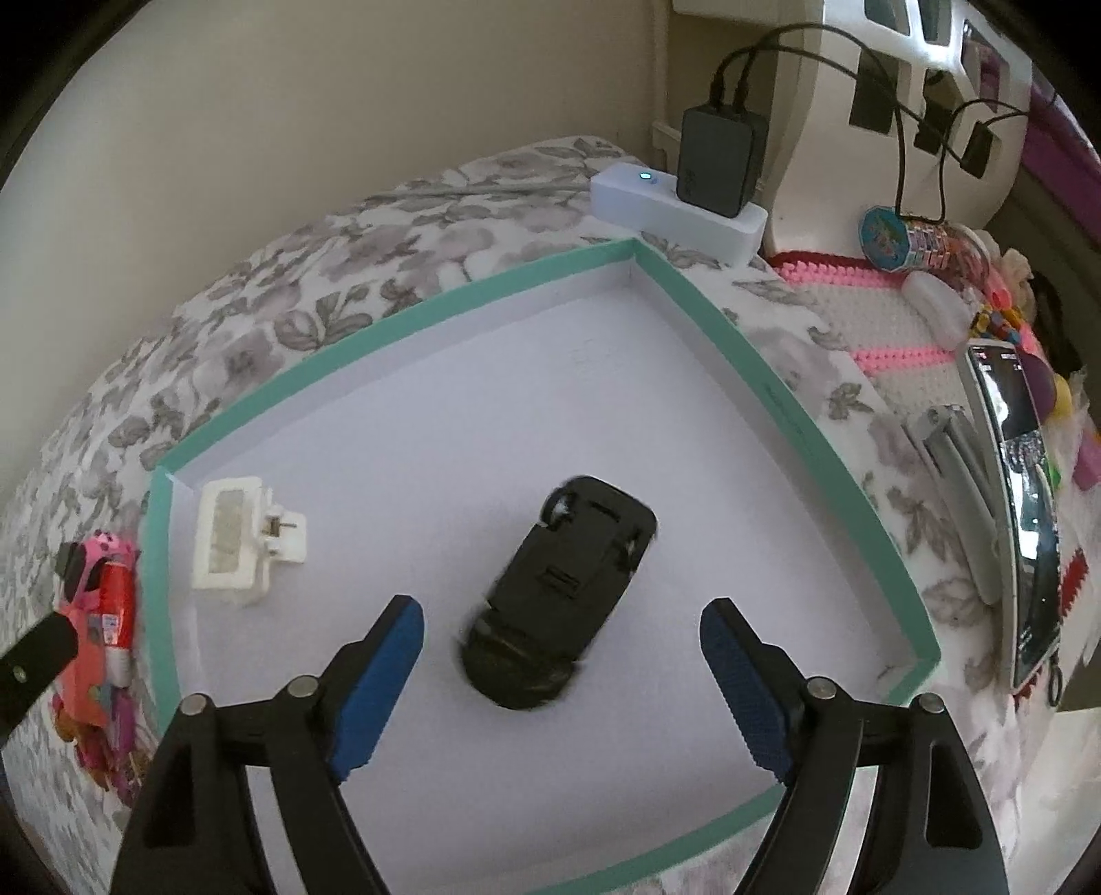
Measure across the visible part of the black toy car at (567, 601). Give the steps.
True span ≈ 3.2 cm
Endpoints: (508, 565), (603, 623)
Span in the image = √((603 - 508)² + (623 - 565)²) = 111 px
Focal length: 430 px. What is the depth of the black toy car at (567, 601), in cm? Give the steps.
Distance = focal length · true span / span in the image = 430 · 3.2 / 111 = 12.4 cm
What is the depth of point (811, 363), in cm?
18.0
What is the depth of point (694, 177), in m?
0.185
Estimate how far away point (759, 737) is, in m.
0.069
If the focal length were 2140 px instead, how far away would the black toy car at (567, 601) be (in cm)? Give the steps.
Distance = focal length · true span / span in the image = 2140 · 3.2 / 111 = 61.7 cm
